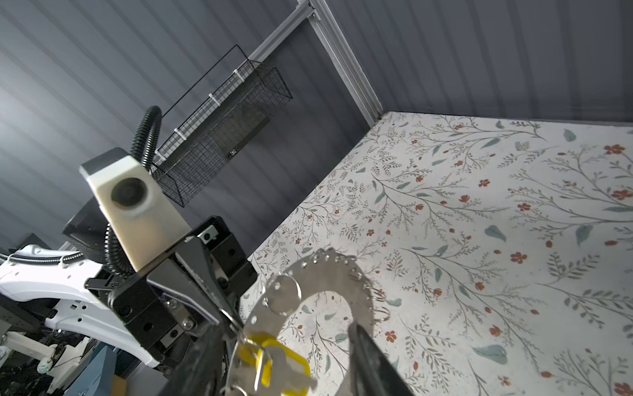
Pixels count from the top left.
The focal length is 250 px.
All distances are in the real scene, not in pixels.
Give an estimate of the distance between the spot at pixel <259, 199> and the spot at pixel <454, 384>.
~24.5 inches.

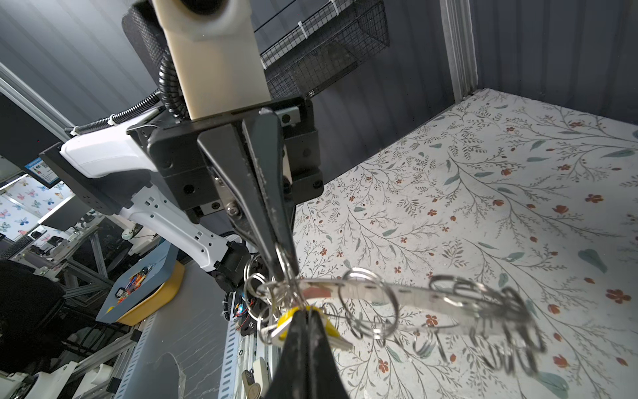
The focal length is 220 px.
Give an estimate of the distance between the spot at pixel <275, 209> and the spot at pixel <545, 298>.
~15.5 inches.

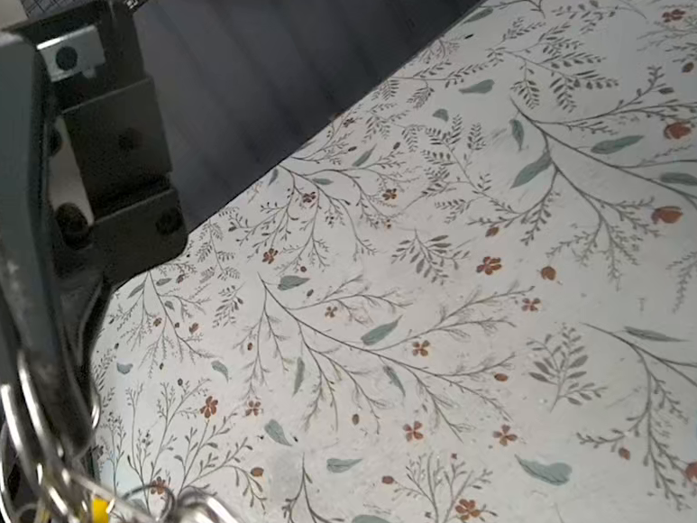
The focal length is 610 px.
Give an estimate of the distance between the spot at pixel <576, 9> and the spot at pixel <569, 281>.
~11.9 inches.

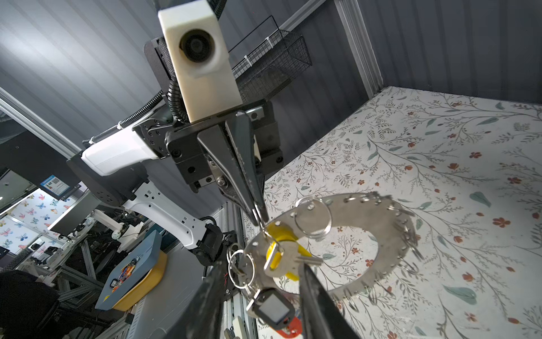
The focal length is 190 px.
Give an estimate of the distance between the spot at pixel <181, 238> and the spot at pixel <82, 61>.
~23.0 inches.

